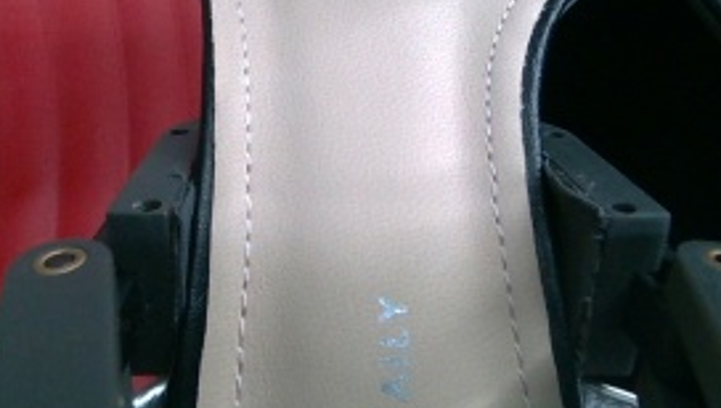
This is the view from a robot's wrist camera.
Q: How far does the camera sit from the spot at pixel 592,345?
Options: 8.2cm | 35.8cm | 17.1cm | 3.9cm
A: 8.2cm
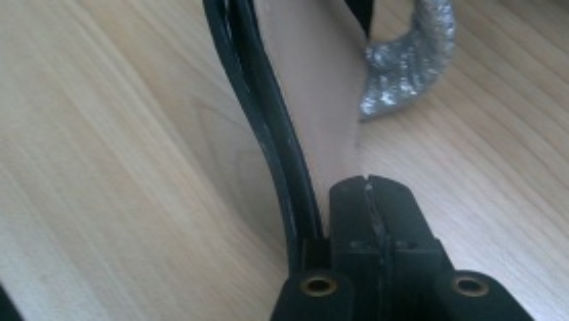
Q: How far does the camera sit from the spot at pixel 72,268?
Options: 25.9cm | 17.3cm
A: 17.3cm
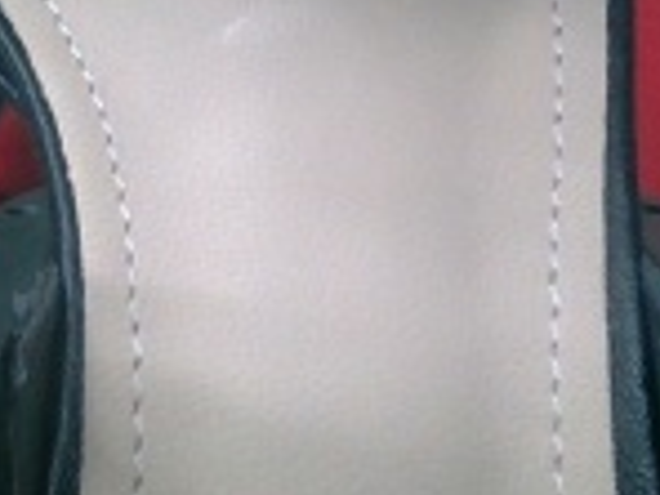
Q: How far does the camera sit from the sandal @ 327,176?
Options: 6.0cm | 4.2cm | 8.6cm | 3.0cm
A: 8.6cm
